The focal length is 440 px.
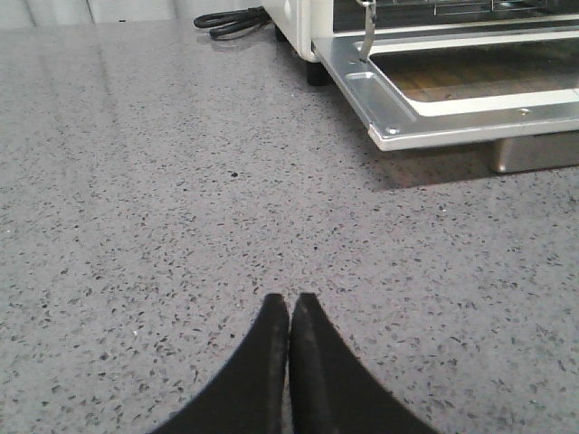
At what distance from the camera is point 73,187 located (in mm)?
257

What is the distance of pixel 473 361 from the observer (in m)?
0.157

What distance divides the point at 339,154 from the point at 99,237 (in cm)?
14.6

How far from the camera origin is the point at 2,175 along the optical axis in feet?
0.886

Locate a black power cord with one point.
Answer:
(234, 20)

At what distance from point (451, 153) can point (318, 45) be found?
0.130 meters

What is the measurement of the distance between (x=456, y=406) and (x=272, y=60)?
1.204ft

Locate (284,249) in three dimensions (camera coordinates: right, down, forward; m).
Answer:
(-0.003, 0.023, 0.208)

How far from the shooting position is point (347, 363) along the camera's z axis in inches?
3.13

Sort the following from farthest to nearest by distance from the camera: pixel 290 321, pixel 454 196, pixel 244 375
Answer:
pixel 454 196 > pixel 290 321 > pixel 244 375

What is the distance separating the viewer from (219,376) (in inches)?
2.97

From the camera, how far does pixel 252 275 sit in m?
0.194

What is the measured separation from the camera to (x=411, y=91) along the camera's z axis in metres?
0.357

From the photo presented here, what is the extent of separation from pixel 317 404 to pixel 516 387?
11.2 cm

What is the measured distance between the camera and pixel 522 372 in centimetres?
15.3

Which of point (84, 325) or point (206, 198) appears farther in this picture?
point (206, 198)

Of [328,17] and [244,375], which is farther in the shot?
[328,17]

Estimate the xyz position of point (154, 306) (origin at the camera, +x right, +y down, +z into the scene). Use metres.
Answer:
(-0.055, 0.044, 0.181)
